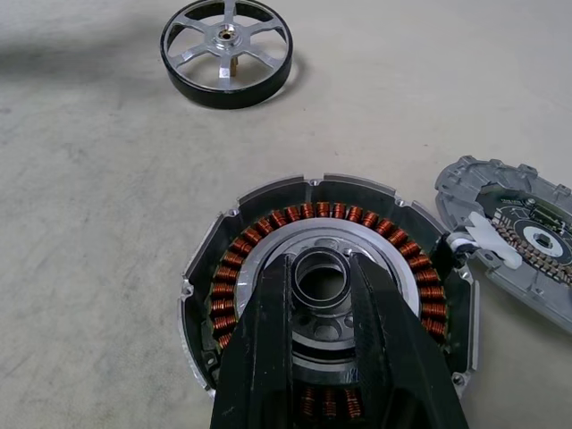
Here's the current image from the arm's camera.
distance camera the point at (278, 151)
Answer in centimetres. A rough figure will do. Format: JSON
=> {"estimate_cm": 18}
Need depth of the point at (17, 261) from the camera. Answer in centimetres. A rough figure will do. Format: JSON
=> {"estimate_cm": 14}
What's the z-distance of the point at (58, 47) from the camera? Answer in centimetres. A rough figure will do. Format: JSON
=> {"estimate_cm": 26}
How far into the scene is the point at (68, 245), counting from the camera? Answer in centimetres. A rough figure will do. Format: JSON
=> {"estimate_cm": 15}
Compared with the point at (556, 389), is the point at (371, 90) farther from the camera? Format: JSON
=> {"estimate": true}
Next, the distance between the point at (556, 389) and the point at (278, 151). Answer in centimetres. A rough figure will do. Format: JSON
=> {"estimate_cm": 14}
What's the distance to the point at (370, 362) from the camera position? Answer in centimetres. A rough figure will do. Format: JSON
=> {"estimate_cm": 7}
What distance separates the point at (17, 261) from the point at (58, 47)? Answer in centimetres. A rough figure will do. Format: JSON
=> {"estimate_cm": 20}
